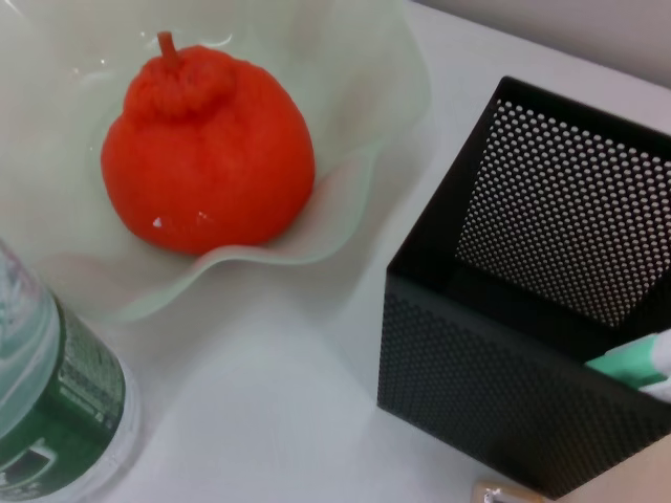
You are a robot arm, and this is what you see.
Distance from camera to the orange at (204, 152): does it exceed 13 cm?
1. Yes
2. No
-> 1
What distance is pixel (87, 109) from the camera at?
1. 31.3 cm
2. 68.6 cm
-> 1
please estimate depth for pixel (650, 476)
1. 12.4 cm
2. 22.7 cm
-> 2
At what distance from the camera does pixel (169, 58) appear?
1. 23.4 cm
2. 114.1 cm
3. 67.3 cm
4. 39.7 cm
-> 1
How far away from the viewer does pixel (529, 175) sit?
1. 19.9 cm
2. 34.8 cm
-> 1
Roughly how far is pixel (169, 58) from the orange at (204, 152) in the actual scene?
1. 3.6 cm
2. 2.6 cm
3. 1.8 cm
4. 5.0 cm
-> 1
